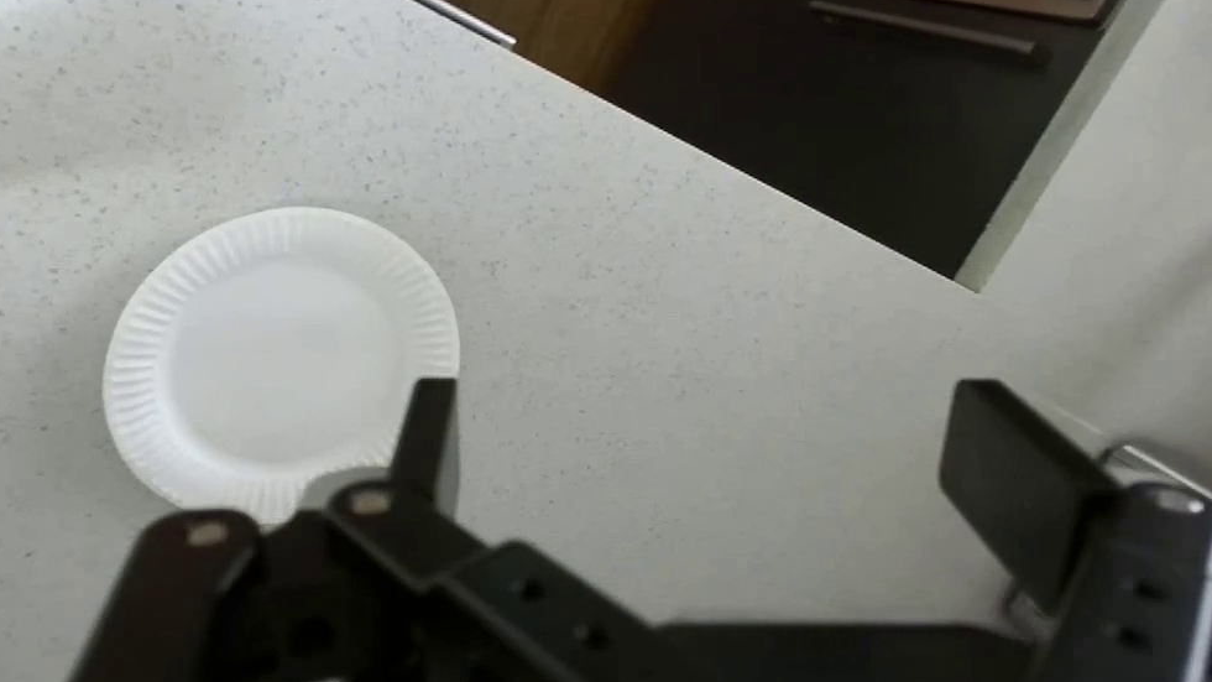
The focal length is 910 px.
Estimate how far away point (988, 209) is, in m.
0.855
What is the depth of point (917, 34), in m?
1.004
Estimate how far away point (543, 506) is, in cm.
73.5
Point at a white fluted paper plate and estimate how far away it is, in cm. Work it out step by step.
Position in the image: (286, 324)
Edge pixels: (116, 445), (434, 273)
Span in pixels = sqrt((434 - 116)^2 + (445 - 273)^2) = 362 px
Physical span ≈ 22.4 cm
Distance = focal length * physical span / span in pixels = 910 * 22.4 / 362 = 56.3 cm
